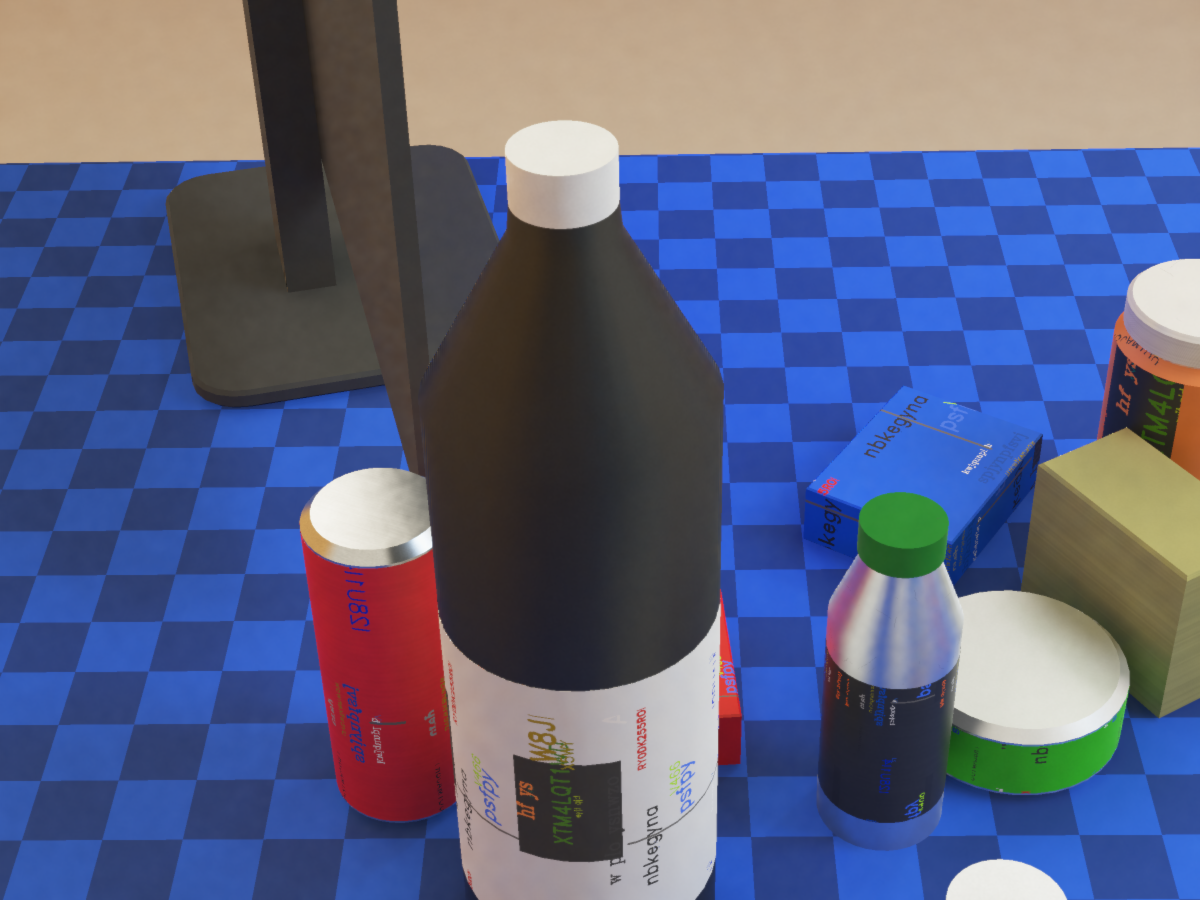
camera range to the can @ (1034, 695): 76 cm
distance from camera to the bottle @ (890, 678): 69 cm
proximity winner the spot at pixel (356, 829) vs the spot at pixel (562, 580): the spot at pixel (562, 580)
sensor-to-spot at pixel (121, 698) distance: 82 cm
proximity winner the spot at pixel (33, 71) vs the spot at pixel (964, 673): the spot at pixel (964, 673)
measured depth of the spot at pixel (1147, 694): 79 cm
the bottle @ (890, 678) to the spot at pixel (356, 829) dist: 21 cm
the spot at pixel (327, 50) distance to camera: 87 cm
